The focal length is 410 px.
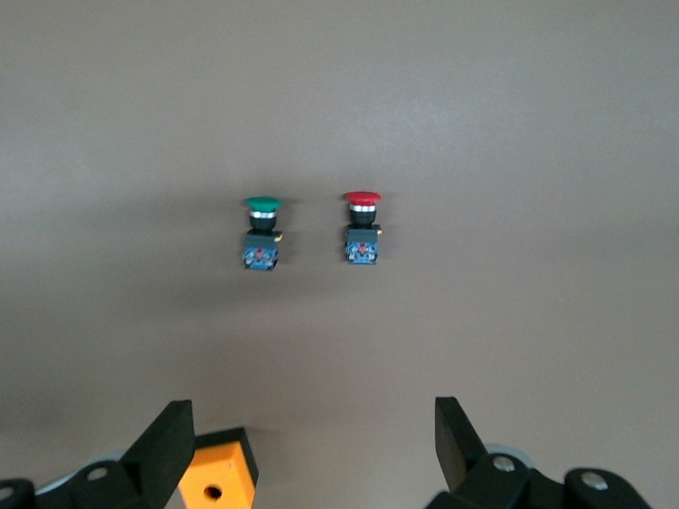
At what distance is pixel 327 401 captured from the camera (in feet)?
1.739

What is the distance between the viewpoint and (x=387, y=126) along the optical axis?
1.488ft

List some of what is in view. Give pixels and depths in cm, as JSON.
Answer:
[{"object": "red button", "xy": [361, 228], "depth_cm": 45.4}]

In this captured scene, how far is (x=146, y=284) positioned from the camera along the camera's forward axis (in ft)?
1.608

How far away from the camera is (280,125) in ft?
1.480

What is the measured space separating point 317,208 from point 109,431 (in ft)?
1.317

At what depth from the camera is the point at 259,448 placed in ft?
1.784

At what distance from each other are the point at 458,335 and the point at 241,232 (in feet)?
0.964

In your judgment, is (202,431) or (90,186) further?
(202,431)

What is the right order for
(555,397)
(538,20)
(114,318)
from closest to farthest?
(538,20) < (114,318) < (555,397)

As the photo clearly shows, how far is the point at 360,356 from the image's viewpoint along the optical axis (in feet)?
1.694

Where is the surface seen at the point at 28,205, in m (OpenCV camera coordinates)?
(-0.360, -0.059, 0.466)

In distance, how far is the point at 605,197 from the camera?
1.559 ft

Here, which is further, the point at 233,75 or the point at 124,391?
the point at 124,391

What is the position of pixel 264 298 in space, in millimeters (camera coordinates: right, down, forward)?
(-93, 51, 497)

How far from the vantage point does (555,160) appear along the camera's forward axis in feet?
1.523

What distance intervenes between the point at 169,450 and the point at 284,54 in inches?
16.21

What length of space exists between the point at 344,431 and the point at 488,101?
441 millimetres
